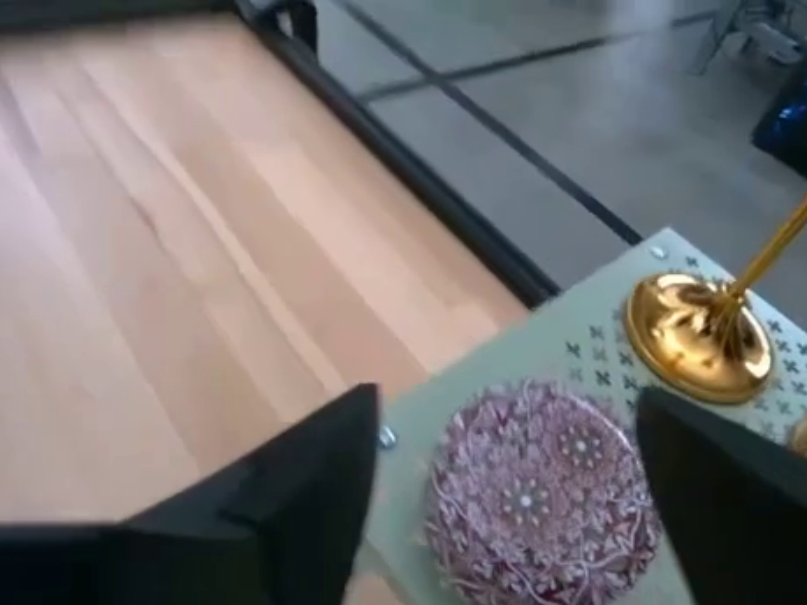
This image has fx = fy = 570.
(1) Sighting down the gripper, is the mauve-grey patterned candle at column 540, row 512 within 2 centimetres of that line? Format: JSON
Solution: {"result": false}
